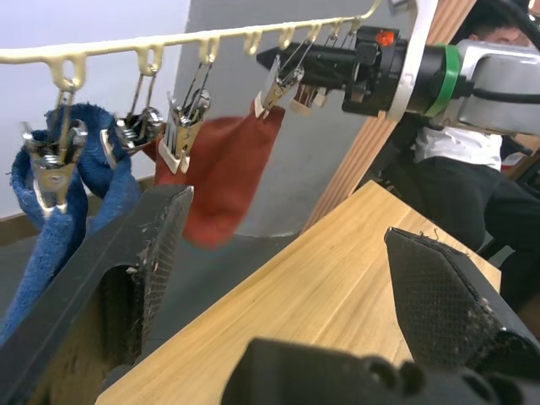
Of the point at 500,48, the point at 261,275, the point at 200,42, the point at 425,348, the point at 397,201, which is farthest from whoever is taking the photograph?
the point at 397,201

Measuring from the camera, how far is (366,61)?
212mm

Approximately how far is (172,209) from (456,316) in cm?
6.6

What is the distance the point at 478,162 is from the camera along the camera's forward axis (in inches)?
36.99

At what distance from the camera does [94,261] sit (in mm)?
61

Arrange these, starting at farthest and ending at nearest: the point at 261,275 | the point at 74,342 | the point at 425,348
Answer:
the point at 261,275 > the point at 425,348 > the point at 74,342

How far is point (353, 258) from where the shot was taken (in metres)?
0.455

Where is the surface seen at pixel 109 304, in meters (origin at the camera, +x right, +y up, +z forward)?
(-0.029, -0.018, 0.061)

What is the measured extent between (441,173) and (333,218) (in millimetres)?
572

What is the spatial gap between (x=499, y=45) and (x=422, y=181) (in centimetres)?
80.9

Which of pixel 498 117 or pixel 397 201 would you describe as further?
pixel 397 201

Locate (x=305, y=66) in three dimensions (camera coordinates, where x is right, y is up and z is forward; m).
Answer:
(0.026, 0.093, 0.225)

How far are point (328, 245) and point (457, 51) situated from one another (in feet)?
0.991

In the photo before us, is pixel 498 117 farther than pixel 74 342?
Yes

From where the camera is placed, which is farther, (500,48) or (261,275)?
(261,275)

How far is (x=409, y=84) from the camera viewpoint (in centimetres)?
21.5

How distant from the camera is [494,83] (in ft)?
0.685

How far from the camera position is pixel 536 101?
203 millimetres

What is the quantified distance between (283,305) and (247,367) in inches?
13.49

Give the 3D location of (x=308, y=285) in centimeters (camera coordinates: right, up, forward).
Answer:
(4.8, -9.8, 40.0)

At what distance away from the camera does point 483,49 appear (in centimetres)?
20.9

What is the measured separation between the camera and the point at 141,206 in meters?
0.076
